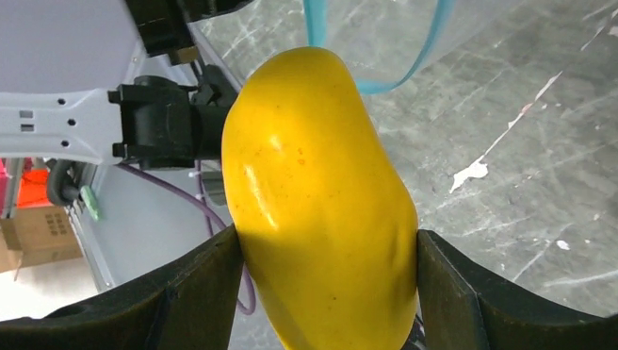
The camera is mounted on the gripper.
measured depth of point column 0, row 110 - 13 inches
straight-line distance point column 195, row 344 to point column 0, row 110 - 13 inches
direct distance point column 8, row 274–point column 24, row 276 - 3 inches
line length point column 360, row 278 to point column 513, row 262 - 8 inches
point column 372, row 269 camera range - 5 inches
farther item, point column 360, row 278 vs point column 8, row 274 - point column 8, row 274
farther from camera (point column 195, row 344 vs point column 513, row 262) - point column 513, row 262
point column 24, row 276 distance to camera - 98 inches
